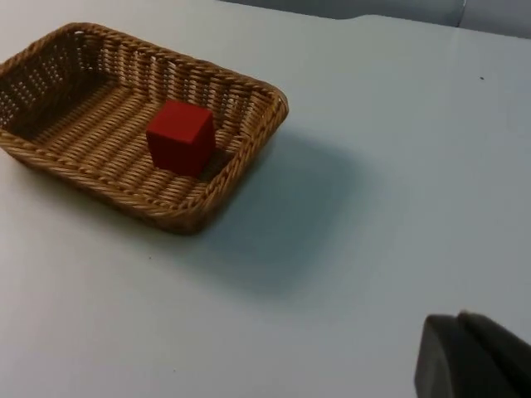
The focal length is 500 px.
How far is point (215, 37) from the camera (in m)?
0.695
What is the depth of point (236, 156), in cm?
46.9
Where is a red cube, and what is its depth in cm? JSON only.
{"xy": [181, 137], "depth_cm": 48.9}
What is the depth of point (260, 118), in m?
0.540
